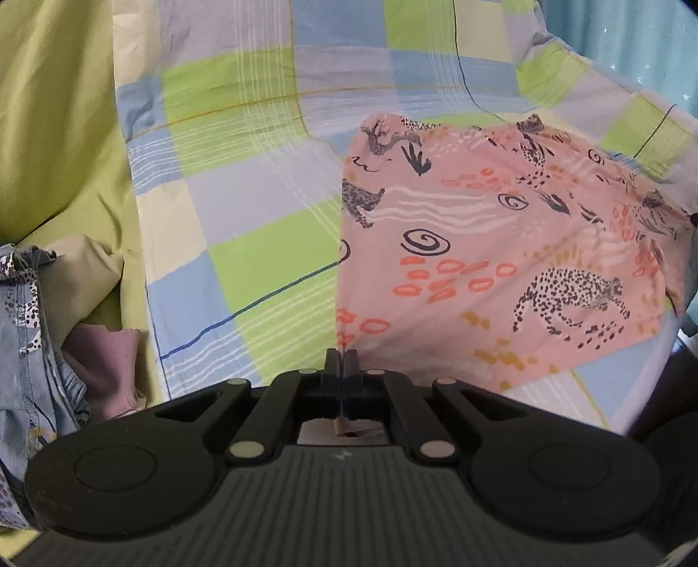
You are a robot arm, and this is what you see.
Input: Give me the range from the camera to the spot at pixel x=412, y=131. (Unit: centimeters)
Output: Looks like 35.5 cm.
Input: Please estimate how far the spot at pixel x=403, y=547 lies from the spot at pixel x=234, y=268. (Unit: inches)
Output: Estimated: 9.2 in.
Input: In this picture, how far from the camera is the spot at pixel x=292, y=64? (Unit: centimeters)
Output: 35.2 cm, roughly.
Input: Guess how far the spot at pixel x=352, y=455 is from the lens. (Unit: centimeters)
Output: 6.1 cm or so.
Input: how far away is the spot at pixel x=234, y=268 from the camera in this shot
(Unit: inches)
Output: The camera is 9.6 in from the spot at pixel x=234, y=268.
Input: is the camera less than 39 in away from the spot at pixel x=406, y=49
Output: yes
